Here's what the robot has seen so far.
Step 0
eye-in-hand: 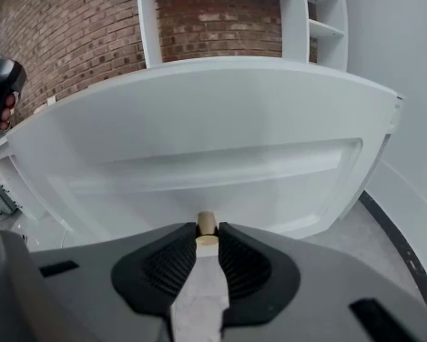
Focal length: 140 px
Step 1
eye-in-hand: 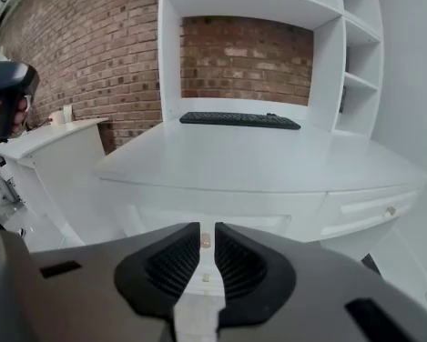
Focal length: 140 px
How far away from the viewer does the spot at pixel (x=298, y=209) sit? ~20.5 cm
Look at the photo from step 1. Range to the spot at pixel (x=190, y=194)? ~19.2 cm
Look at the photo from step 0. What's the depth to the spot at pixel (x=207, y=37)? ~58.7 cm
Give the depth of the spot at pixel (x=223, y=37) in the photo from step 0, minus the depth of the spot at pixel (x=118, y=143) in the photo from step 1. -28.8 cm
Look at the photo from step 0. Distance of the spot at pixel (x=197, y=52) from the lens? ~63.9 cm
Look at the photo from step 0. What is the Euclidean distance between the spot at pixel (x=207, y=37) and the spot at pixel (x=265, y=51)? ~36.9 cm
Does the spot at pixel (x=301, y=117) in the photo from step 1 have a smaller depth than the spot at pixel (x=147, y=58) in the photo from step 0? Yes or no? no
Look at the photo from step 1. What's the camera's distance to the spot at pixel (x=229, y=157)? ~25.6 cm
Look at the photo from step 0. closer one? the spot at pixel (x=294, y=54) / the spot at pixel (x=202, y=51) the spot at pixel (x=294, y=54)
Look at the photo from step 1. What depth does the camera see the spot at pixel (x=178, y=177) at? ~19.8 cm
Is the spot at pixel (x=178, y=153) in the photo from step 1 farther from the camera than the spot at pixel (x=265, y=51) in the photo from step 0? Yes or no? no
